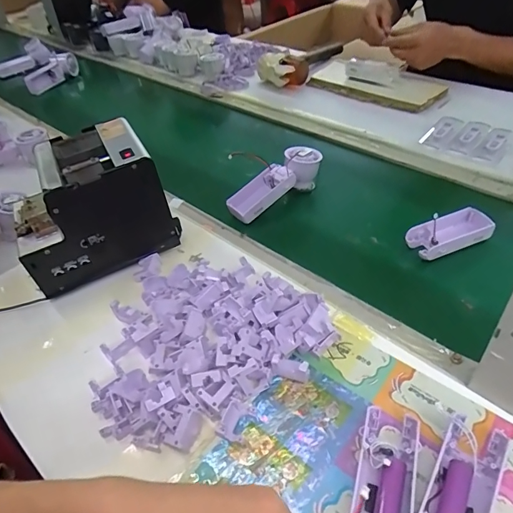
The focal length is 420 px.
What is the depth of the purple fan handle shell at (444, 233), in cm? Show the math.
Endpoints: (407, 246), (487, 216)
True size ~ 11.3 cm
Size in pixels = sqrt((487 - 407)**2 + (246 - 216)**2) = 85 px
Depth = focal length * true size / size in pixels = 420 * 11.3 / 85 = 55.8 cm
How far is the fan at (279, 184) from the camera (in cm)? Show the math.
Endpoints: (238, 219), (319, 151)
True size ~ 16.5 cm
Size in pixels = sqrt((319 - 238)**2 + (219 - 151)**2) = 106 px
Depth = focal length * true size / size in pixels = 420 * 16.5 / 106 = 65.4 cm
